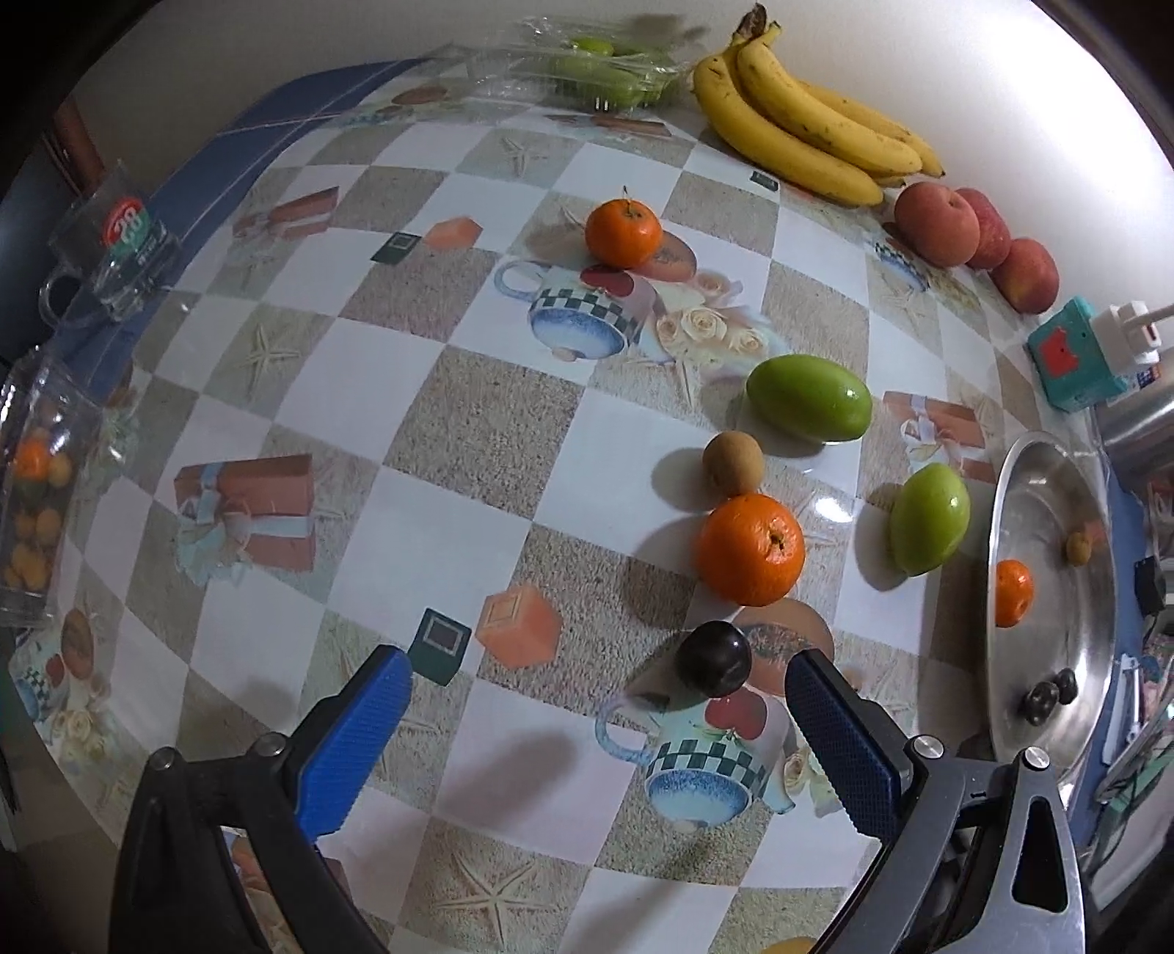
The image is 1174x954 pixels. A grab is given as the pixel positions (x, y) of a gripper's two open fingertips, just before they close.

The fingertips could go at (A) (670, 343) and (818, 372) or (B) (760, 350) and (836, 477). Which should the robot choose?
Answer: B

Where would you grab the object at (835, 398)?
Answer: [[755, 346], [842, 479]]

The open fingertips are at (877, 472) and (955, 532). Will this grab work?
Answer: Yes

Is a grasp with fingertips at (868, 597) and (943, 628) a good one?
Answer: No

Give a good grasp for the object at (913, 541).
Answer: [[901, 599], [925, 460]]

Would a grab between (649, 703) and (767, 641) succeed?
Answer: Yes

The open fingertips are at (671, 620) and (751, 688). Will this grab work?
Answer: Yes

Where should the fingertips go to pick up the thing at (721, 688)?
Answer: [[671, 624], [750, 685]]

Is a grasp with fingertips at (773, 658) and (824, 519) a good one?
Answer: No

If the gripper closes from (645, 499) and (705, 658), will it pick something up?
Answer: No

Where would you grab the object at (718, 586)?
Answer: [[711, 479], [765, 632]]

